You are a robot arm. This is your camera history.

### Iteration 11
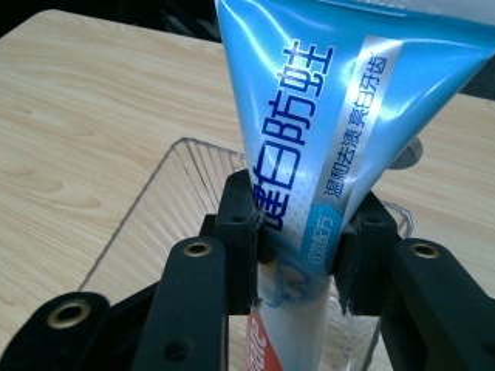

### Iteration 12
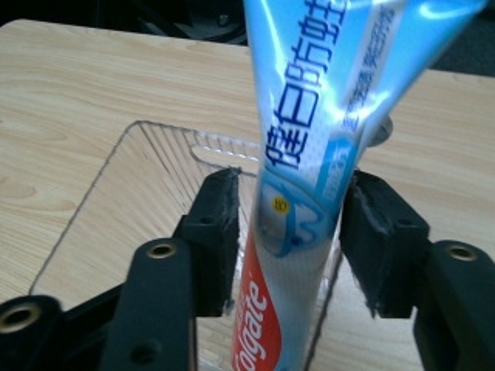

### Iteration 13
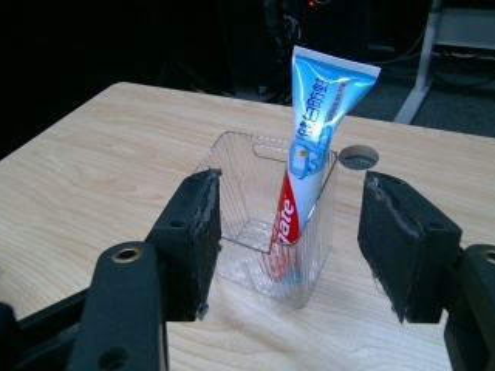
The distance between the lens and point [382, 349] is 10.2 inches.
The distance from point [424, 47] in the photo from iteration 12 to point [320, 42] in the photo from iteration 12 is 0.9 inches.
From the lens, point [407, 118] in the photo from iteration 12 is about 11.0 inches away.
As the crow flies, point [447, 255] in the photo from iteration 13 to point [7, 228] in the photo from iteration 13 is 20.7 inches.
